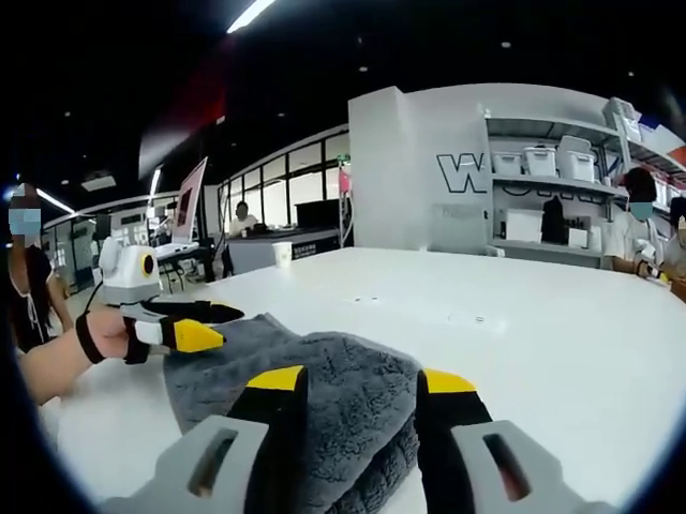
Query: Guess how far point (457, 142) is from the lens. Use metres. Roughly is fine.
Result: 2.1 m, roughly.
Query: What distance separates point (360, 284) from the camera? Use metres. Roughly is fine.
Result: It's 0.5 m away.
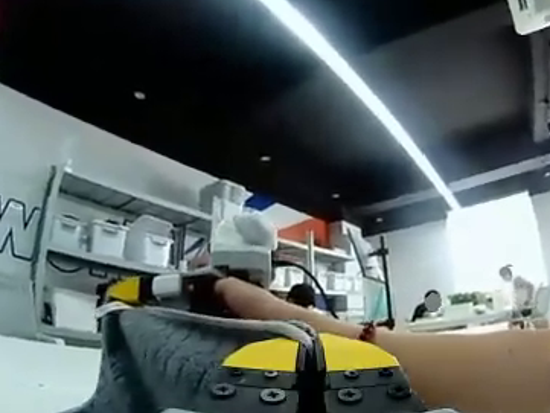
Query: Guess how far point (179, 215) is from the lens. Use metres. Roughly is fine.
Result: 2.9 m, roughly.
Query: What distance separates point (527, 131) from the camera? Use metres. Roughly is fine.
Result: It's 3.3 m away.
